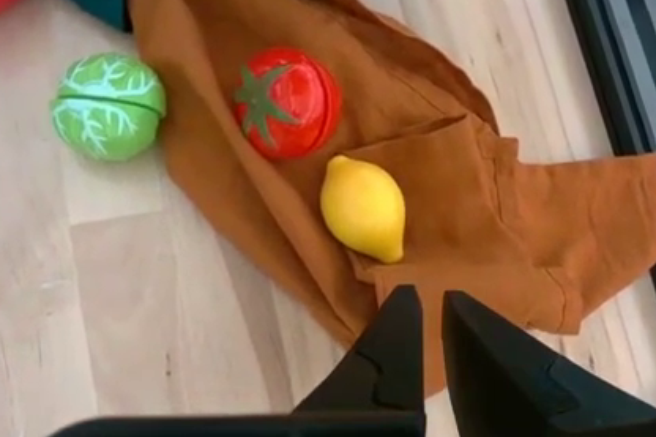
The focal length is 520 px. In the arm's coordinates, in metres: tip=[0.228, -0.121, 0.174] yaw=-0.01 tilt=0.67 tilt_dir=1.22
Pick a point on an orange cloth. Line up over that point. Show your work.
Orange cloth: at (508, 235)
Going straight down, the gripper lands at: (310, 341)
Error right in the picture ≈ 0.108 m
Error up in the picture ≈ 0.060 m
Picture right, in the arm's axes = (cos(yaw), sin(yaw)) = (cos(-0.01), sin(-0.01)) = (1.000, -0.010)
Picture up, in the arm's axes = (-sin(yaw), cos(yaw)) = (0.010, 1.000)
Move = error right × picture right + error up × picture up = 0.108 × (1.000, -0.010) + 0.060 × (0.010, 1.000) = (0.109, 0.059) m
New position = tip + move = (0.228, -0.121) + (0.109, 0.059) = (0.337, -0.062) m
Distance to move = √(0.109² + 0.059²) = 0.124 m
Already lined up (within 0.02 m)? 0.124 ≥ 0.02, so no
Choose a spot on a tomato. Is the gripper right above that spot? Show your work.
Tomato: at (289, 101)
Going straight down, the gripper lands at: (310, 341)
Error right in the picture ≈ -0.023 m
Error up in the picture ≈ 0.109 m
Picture right, in the arm's axes = (cos(yaw), sin(yaw)) = (cos(-0.01), sin(-0.01)) = (1.000, -0.010)
Picture up, in the arm's axes = (-sin(yaw), cos(yaw)) = (0.010, 1.000)
Move = error right × picture right + error up × picture up = -0.023 × (1.000, -0.010) + 0.109 × (0.010, 1.000) = (-0.022, 0.109) m
New position = tip + move = (0.228, -0.121) + (-0.022, 0.109) = (0.206, -0.012) m
Distance to move = √((-0.022)² + 0.109²) = 0.111 m
Lined up (within 0.02 m)? 0.111 ≥ 0.02, so no
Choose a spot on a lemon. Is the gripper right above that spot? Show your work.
Lemon: at (363, 207)
Going straight down, the gripper lands at: (310, 341)
Error right in the picture ≈ 0.018 m
Error up in the picture ≈ 0.064 m
Picture right, in the arm's axes = (cos(yaw), sin(yaw)) = (cos(-0.01), sin(-0.01)) = (1.000, -0.010)
Picture up, in the arm's axes = (-sin(yaw), cos(yaw)) = (0.010, 1.000)
Move = error right × picture right + error up × picture up = 0.018 × (1.000, -0.010) + 0.064 × (0.010, 1.000) = (0.019, 0.064) m
New position = tip + move = (0.228, -0.121) + (0.019, 0.064) = (0.247, -0.057) m
Distance to move = √(0.019² + 0.064²) = 0.067 m
Lined up (within 0.02 m)? 0.067 ≥ 0.02, so no
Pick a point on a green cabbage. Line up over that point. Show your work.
Green cabbage: at (108, 106)
Going straight down, the gripper lands at: (310, 341)
Error right in the picture ≈ -0.104 m
Error up in the picture ≈ 0.102 m
Picture right, in the arm's axes = (cos(yaw), sin(yaw)) = (cos(-0.01), sin(-0.01)) = (1.000, -0.010)
Picture up, in the arm's axes = (-sin(yaw), cos(yaw)) = (0.010, 1.000)
Move = error right × picture right + error up × picture up = -0.104 × (1.000, -0.010) + 0.102 × (0.010, 1.000) = (-0.103, 0.103) m
New position = tip + move = (0.228, -0.121) + (-0.103, 0.103) = (0.125, -0.018) m
Distance to move = √((-0.103)² + 0.103²) = 0.146 m
Already lined up (within 0.02 m)? 0.146 ≥ 0.02, so no
